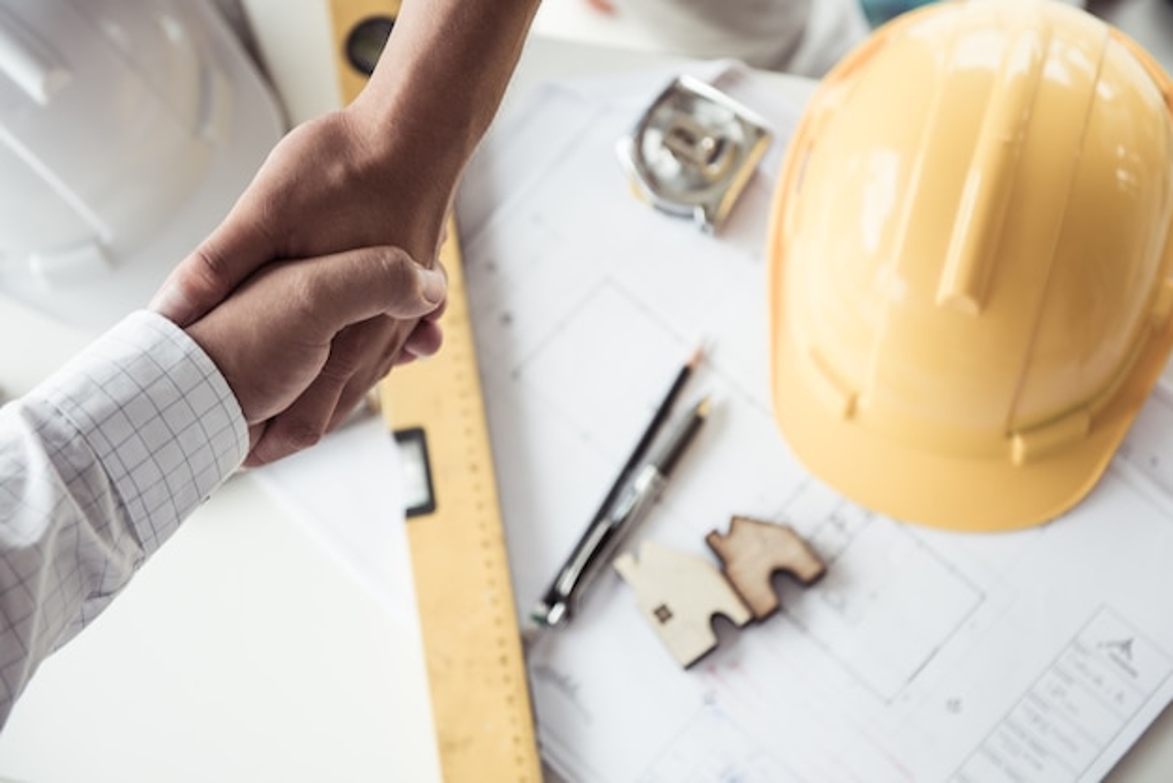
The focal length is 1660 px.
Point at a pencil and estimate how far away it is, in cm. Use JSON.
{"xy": [598, 523], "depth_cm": 85.1}
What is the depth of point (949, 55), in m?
0.795
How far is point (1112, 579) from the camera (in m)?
0.812
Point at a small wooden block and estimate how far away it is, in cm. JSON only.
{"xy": [681, 598], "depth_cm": 82.7}
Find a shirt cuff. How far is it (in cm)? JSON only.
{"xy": [152, 420], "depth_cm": 69.2}
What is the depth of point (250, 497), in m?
0.881
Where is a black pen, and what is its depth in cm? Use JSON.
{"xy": [615, 525], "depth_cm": 84.4}
